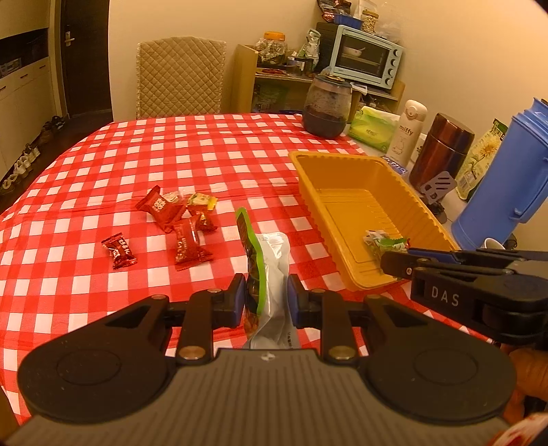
> what is distance of the spot at pixel (236, 162) to the camera
A rough figure will do. Spell it out.
Fifty centimetres
> what is distance of the spot at pixel (282, 387) to the camera
A rough figure will do. Spell it out.
Five centimetres
> what is distance of the spot at pixel (446, 90) to the camera
A rough figure will do. Spell it out.
Ninety-two centimetres
> what is distance of the spot at pixel (306, 284) to the camera
A rough figure will do. Spell it out.
Thirty-one centimetres
> what is distance of the spot at pixel (337, 326) to the camera
A rough figure will do. Spell it out.
Seven centimetres
> what is distance of the spot at pixel (197, 161) to the camera
A rough figure will do. Spell it out.
Forty-nine centimetres
> Depth of the spot at pixel (414, 145) from the viewer? A rough figure will do. Spell it out.
Fifty-seven centimetres
